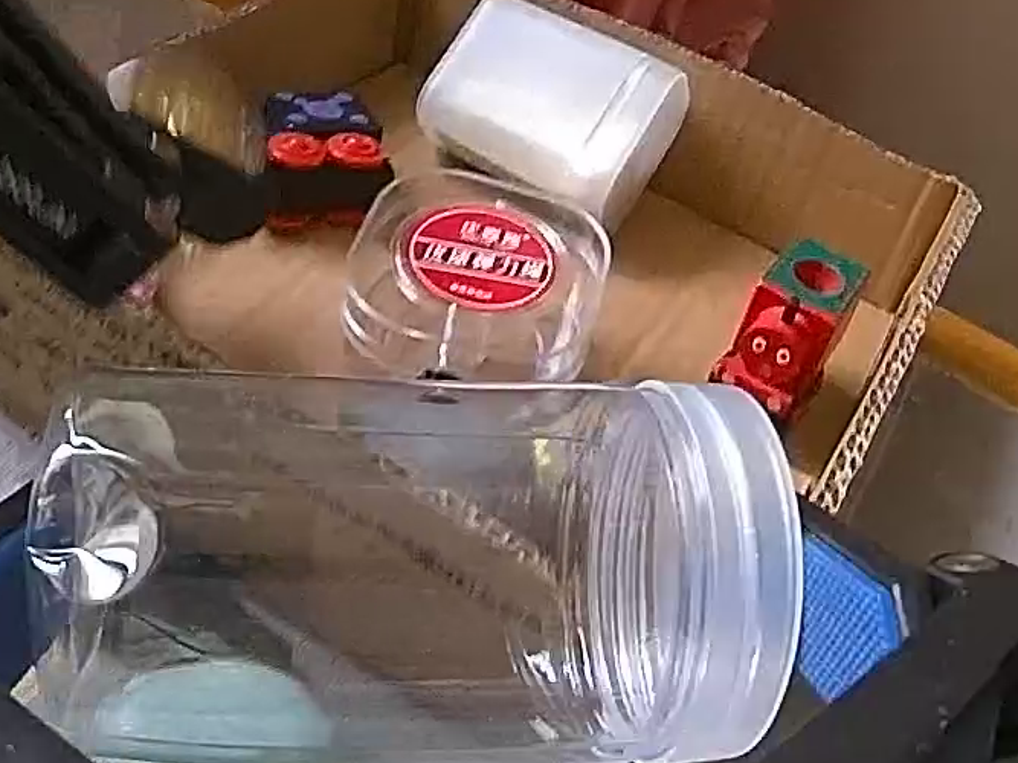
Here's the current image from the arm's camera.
direction to move the red label to reach the box seen at (x=754, y=171), left or right: right
The red label is the target; the vertical direction the white container seen at (x=534, y=96) needs to travel in the image is down.
Since the white container seen at (x=534, y=96) won't move, the box seen at (x=754, y=171) must go to the left in the image to meet it.
